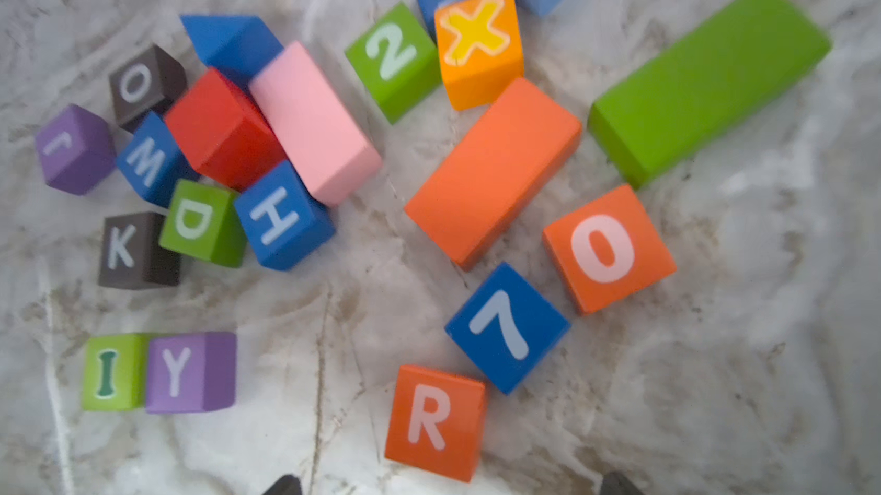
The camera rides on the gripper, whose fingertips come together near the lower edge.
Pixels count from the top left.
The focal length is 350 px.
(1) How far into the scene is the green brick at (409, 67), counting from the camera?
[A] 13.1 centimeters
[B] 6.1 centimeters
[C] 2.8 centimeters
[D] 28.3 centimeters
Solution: [A] 13.1 centimeters
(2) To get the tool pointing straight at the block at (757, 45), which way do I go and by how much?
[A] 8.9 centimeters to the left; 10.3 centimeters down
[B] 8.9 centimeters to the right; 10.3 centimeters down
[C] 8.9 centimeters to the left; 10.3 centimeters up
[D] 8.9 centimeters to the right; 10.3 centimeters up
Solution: [D] 8.9 centimeters to the right; 10.3 centimeters up
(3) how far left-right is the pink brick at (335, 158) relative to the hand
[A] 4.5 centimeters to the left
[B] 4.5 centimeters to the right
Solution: [A] 4.5 centimeters to the left
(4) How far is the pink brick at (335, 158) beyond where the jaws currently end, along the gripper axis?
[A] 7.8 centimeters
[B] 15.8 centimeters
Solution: [A] 7.8 centimeters
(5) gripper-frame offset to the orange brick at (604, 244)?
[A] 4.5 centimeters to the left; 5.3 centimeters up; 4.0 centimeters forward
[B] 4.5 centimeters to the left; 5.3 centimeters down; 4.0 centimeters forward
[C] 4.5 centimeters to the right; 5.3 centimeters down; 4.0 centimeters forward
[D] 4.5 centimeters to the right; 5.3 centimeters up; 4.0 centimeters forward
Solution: [D] 4.5 centimeters to the right; 5.3 centimeters up; 4.0 centimeters forward
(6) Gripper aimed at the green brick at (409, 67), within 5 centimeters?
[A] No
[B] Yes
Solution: [A] No
